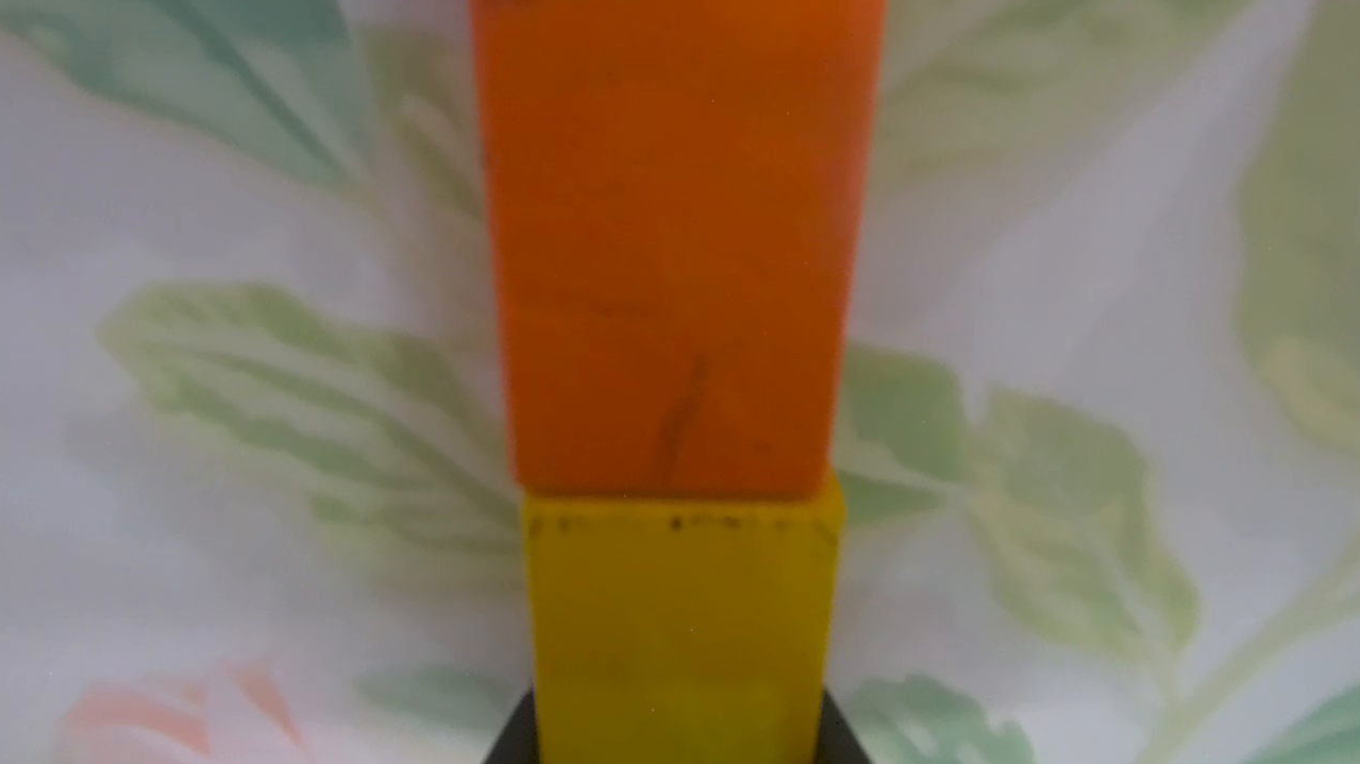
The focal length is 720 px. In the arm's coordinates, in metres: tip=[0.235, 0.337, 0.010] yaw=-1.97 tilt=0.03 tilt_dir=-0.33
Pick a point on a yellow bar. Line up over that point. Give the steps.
Yellow bar: pixel (683, 689)
Spot straight below the gripper: (681, 698)
Offset right in the picture ~ 0.000 m
Offset up in the picture ~ 0.018 m
Picture right, in the arm's axes = (cos(yaw), sin(yaw)) = (cos(-1.97), sin(-1.97)) = (-0.389, -0.921)
Picture up, in the arm's axes = (-sin(yaw), cos(yaw)) = (0.921, -0.389)
Move = offset right * picture right + offset up * picture up = 0.000 * (-0.389, -0.921) + 0.018 * (0.921, -0.389) = (0.017, -0.007) m
Target = tip + move = (0.235, 0.337) + (0.017, -0.007) = (0.252, 0.330) m
Length of the move = sqrt(0.017**2 + (-0.007)**2) = 0.018 m
Lined up before moving (within 0.02 m)? 0.018 < 0.02, so yes
